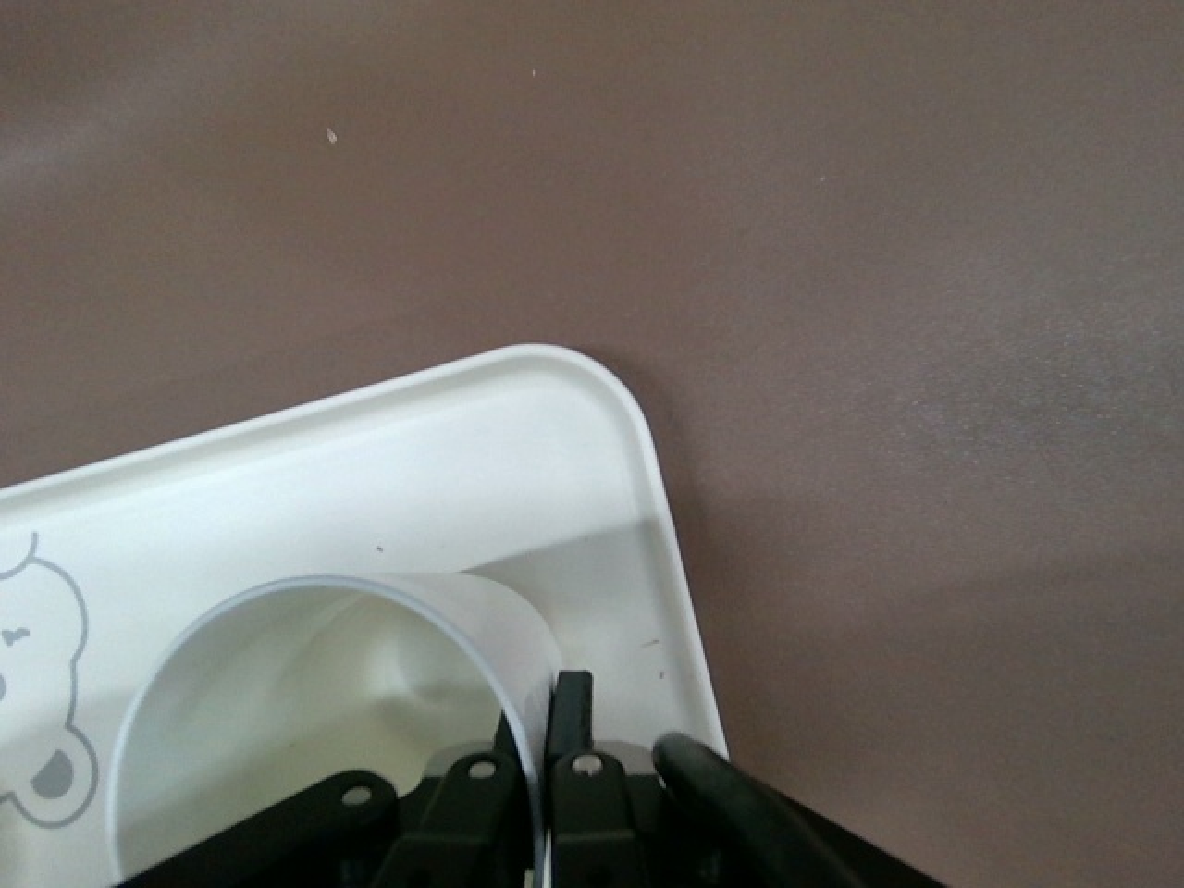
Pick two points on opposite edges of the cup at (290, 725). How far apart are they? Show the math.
Real size ≈ 8.1 cm
Edge pixels: (121, 728), (545, 722)
Size in the image = √((545 - 121)² + (728 - 722)²) = 424 px
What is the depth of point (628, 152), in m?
0.201
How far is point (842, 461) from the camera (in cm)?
18.7
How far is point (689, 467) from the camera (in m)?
0.194
